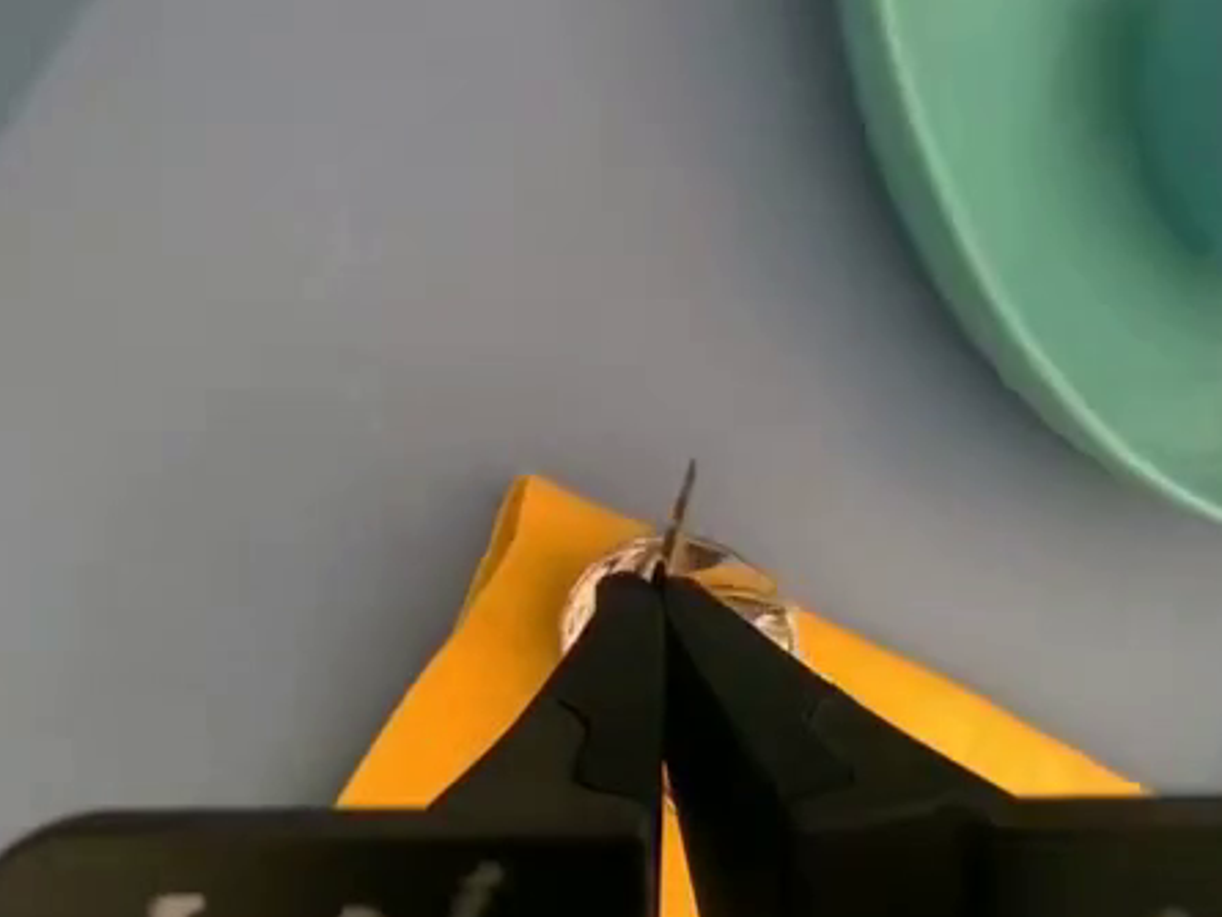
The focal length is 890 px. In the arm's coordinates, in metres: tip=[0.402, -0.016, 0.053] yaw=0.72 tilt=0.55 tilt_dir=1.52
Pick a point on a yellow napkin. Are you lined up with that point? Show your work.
Yellow napkin: pixel (553, 534)
Going straight down, the gripper lands at: (518, 573)
Gap right in the image: about 0.006 m
Gap up in the image: about 0.007 m
Image right, in the arm's axes = (cos(yaw), sin(yaw)) = (cos(0.72), sin(0.72)) = (0.752, 0.659)
Image up, in the arm's axes = (-sin(yaw), cos(yaw)) = (-0.659, 0.752)
Move = gap right * image right + gap up * image up = 0.006 * (0.752, 0.659) + 0.007 * (-0.659, 0.752) = (0.000, 0.009) m
Target = tip + move = (0.402, -0.016) + (0.000, 0.009) = (0.402, -0.007) m
Length of the move = sqrt(0.000^2 + 0.009^2) = 0.009 m
Lined up (within 0.02 m)? 0.009 < 0.02, so yes
